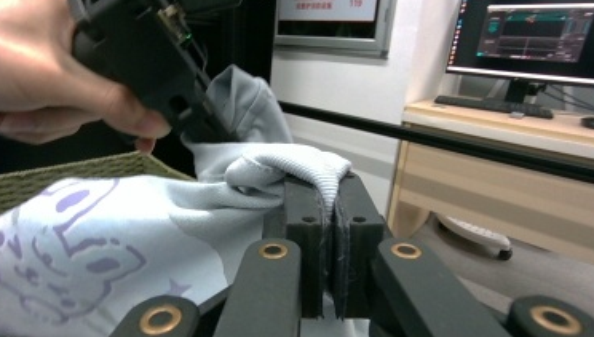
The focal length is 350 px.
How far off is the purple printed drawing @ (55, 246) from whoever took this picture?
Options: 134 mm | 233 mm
134 mm
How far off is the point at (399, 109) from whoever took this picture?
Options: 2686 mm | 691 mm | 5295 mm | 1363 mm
1363 mm
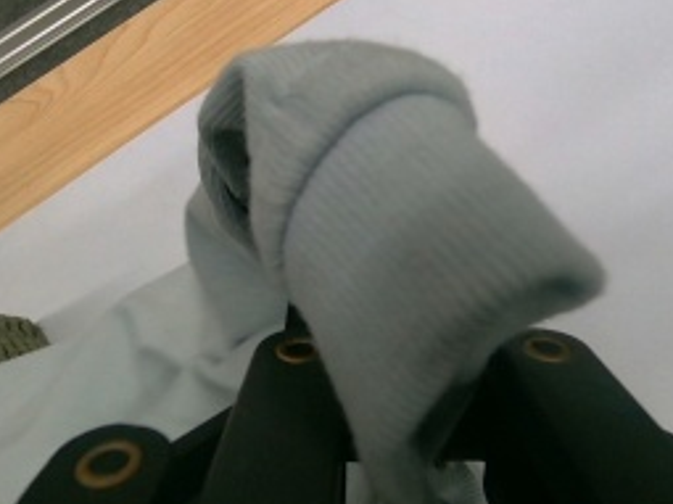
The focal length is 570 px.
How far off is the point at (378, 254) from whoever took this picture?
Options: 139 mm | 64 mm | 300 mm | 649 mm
64 mm
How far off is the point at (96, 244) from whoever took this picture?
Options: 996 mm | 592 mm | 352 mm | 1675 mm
352 mm
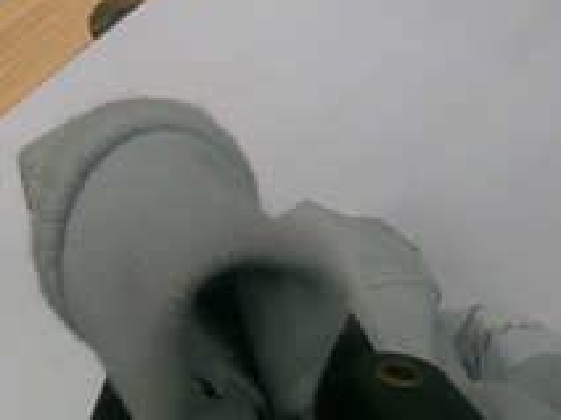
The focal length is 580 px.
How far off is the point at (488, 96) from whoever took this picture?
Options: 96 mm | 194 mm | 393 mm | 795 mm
393 mm
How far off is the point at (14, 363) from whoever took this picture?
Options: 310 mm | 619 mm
310 mm
